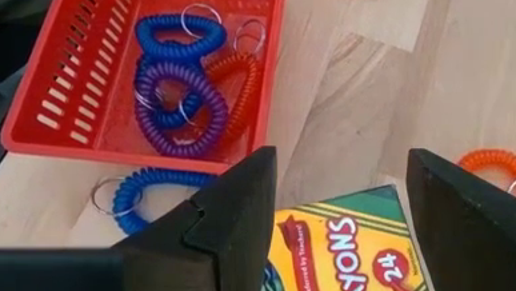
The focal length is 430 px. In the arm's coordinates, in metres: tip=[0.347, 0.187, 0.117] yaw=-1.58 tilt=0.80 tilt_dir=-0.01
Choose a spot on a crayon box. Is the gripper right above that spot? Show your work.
Crayon box: at (344, 280)
Spot straight below the gripper: (332, 223)
Gap right in the picture ≈ 0.005 m
Gap up in the picture ≈ -0.025 m
Picture right, in the arm's axes = (cos(yaw), sin(yaw)) = (cos(-1.58), sin(-1.58)) = (-0.009, -1.000)
Picture up, in the arm's axes = (-sin(yaw), cos(yaw)) = (1.000, -0.009)
Move = gap right × picture right + gap up × picture up = 0.005 × (-0.009, -1.000) + (-0.025) × (1.000, -0.009) = (-0.025, -0.005) m
New position = tip + move = (0.347, 0.187) + (-0.025, -0.005) = (0.322, 0.182) m
Length of the move = √((-0.025)² + (-0.005)²) = 0.025 m
Lined up (within 0.02 m)? 0.025 ≥ 0.02, so no
